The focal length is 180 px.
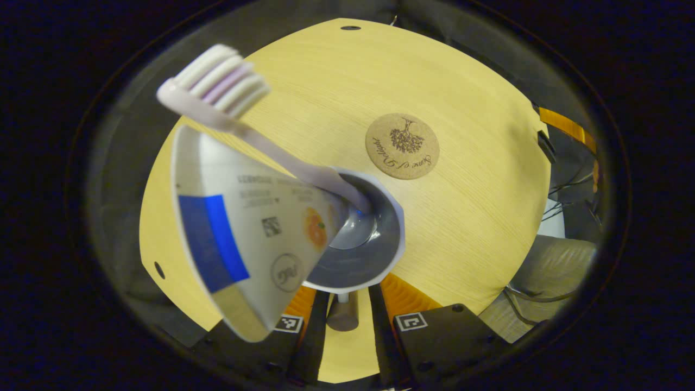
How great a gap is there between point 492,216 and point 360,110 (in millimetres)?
262

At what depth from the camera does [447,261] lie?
0.194m

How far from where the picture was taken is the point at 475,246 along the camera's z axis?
192mm

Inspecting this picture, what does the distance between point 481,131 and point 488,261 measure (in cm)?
23.5

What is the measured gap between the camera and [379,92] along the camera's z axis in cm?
21.2

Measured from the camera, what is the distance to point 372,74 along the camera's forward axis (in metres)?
0.214

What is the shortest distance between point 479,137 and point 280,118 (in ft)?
1.008

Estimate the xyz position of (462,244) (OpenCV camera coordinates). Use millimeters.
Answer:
(160, 72, 194)

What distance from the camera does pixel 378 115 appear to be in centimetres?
21.0

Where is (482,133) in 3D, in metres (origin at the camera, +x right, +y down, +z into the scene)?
(0.217, -0.119, 0.196)

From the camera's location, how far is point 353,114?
213 millimetres

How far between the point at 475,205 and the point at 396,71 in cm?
27.2

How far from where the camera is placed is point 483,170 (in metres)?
0.194

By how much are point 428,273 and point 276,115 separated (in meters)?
0.337

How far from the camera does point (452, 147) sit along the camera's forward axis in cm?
20.0

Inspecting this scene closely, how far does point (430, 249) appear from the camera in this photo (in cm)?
19.5

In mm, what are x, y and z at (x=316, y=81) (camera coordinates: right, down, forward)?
(-50, -219, 222)

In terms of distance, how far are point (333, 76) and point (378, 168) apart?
198 mm
